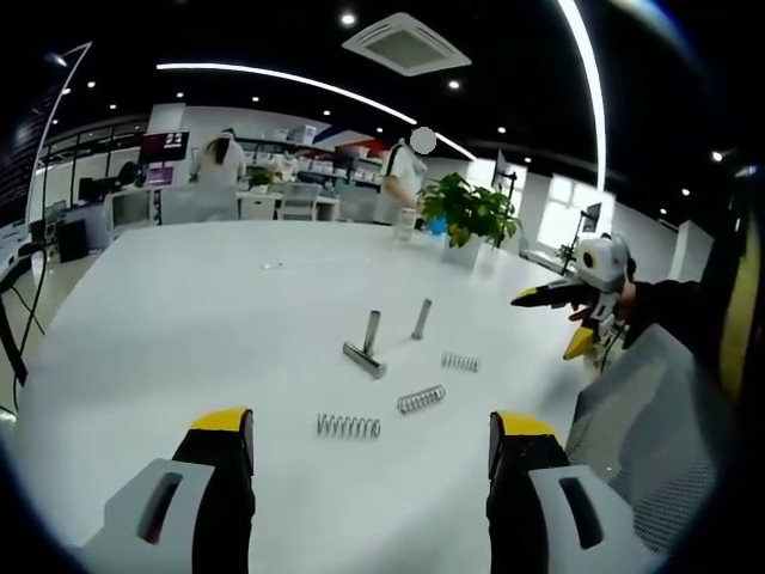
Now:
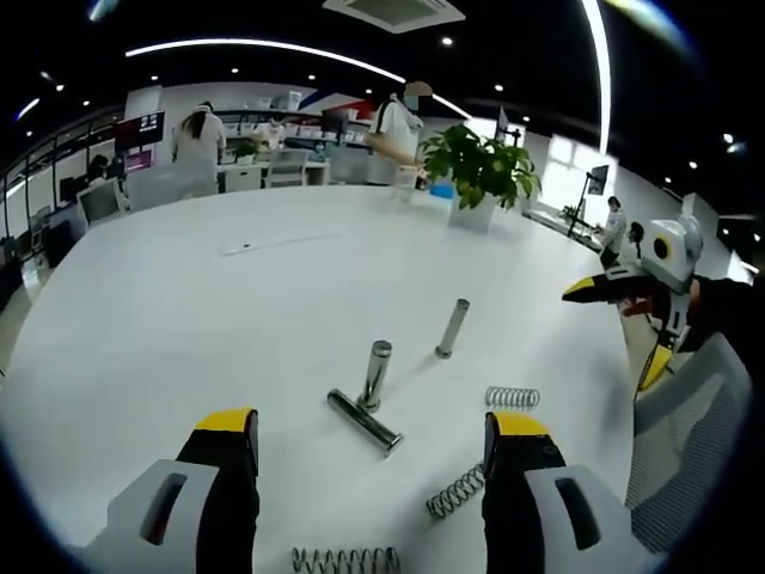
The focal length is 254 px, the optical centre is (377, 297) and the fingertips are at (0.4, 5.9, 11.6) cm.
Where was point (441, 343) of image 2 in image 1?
[415, 330]
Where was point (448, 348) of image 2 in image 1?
[420, 333]
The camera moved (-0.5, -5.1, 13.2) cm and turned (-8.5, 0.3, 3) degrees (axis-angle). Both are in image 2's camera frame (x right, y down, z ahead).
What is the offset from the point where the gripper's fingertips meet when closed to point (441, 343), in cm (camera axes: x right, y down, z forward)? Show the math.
Same point in image 1: (415, 330)
Lens distortion: small
Without the rotation = (415, 330) rotated by (8.5, -0.3, -3) degrees = (414, 290)
Parallax in y = 290 − 343 = -53 px
Pixels from centre = 290 − 297 = -7 px
Depth = (focal length × move down − pixels from centre × move ahead) / parallax = (254 × (-5.1) − (-7) × 13.2) / (-53) = (-1295.4 − (-92.4)) / (-53) = -1203 / (-53) = 22.7 cm
Right of the camera ≈ 6.0 cm
Down from the camera ≈ 4.3 cm
Offset = (right, down, depth) − fingertips = (6.0, 4.3, 22.7) − (0.4, 5.9, 11.6) = (5.6, -1.6, 11.1) cm
Between the fingers? no
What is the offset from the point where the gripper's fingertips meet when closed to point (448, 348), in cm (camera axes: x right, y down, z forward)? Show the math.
Same point in image 1: (420, 333)
Lens distortion: small
Without the rotation = (420, 333) rotated by (8.5, -0.3, -3) degrees = (419, 293)
Parallax in y = 293 − 348 = -55 px
Pixels from centre = 293 − 297 = -4 px
Depth = (focal length × move down − pixels from centre × move ahead) / parallax = (254 × (-5.1) − (-4) × 13.2) / (-55) = (-1295.4 − (-52.8)) / (-55) = -1242.6 / (-55) = 22.6 cm
Right of the camera ≈ 6.7 cm
Down from the camera ≈ 4.8 cm
Offset = (right, down, depth) − fingertips = (6.7, 4.8, 22.6) − (0.4, 5.9, 11.6) = (6.3, -1.1, 11.0) cm
Between the fingers? no
